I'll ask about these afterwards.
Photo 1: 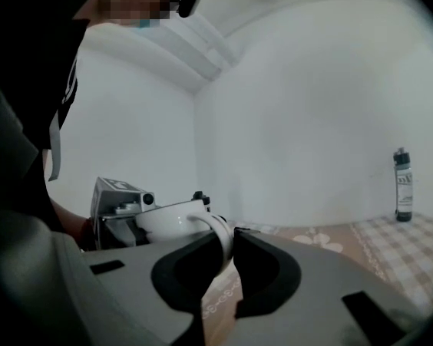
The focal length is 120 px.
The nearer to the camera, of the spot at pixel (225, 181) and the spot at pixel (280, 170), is the spot at pixel (280, 170).
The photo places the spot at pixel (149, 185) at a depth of 61.9 cm.
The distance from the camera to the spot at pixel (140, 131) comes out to 61.1 cm.
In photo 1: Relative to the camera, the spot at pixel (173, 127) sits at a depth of 78.8 cm.
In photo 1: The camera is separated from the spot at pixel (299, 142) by 44.0 cm.
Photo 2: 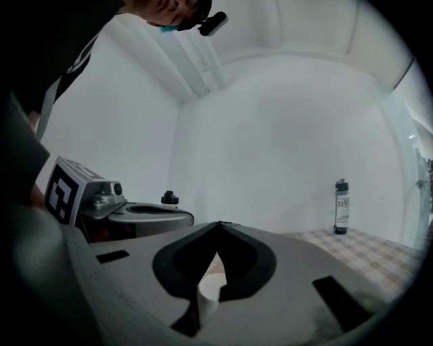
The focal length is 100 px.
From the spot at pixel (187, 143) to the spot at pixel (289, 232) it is 91.4 cm.
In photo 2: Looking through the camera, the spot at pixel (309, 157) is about 47.0 cm away.
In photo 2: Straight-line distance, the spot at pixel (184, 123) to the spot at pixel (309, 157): 98.4 cm.
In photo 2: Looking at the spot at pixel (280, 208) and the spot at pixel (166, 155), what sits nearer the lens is the spot at pixel (280, 208).
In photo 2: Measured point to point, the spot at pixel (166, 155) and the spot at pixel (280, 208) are 88.0 cm apart.
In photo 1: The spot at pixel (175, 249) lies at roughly 6.8 cm from the camera.
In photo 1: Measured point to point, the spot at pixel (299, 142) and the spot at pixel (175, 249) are 58.1 cm apart.
